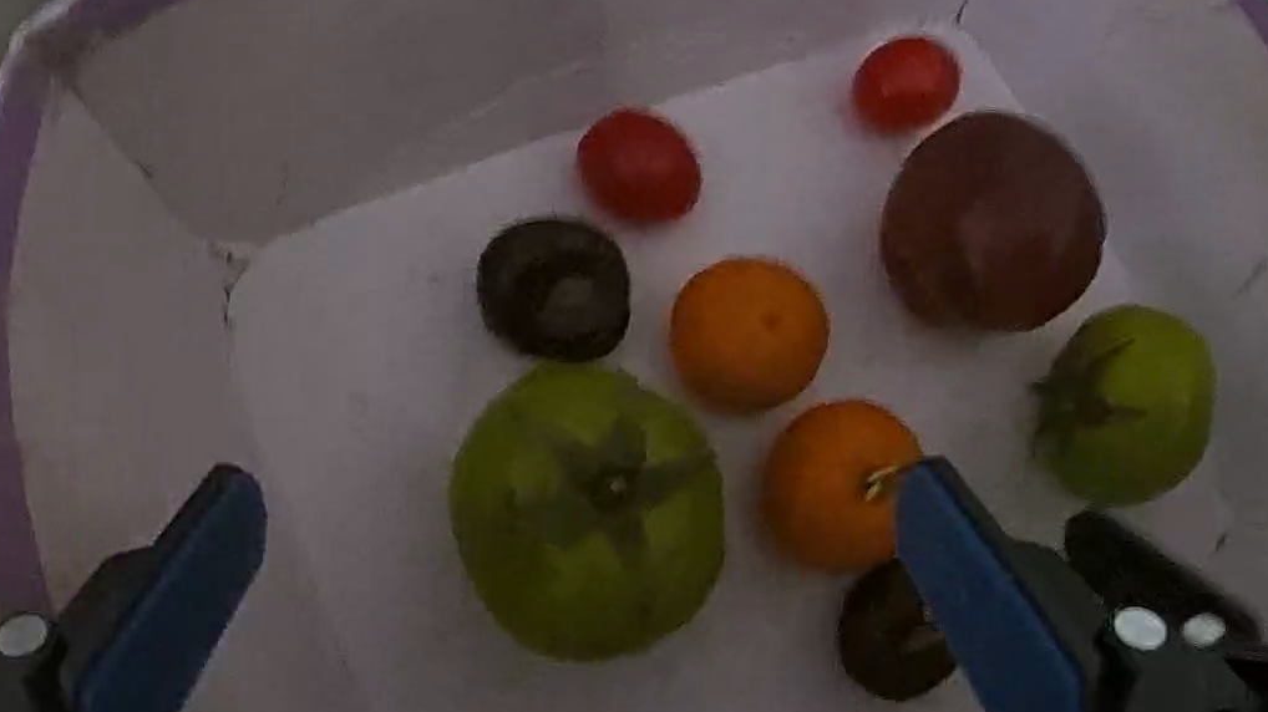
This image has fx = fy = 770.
Q1. If someone meant to list the large dark red-brown fruit at <992, 237> and the green tomato at <583, 483> from left to right but mistakenly went right to left, which would they name first, the large dark red-brown fruit at <992, 237> or the green tomato at <583, 483>?
A1. The large dark red-brown fruit

Q2. With the camera turned upside down around its lens axis, which side of the orange at <749, 326> would the large dark red-brown fruit at <992, 237> be on, left or right?
A2. Left

Q3. Rotate this image 180 degrees: would the orange at <749, 326> then appear higher than the green tomato at <583, 483>?
A3. No

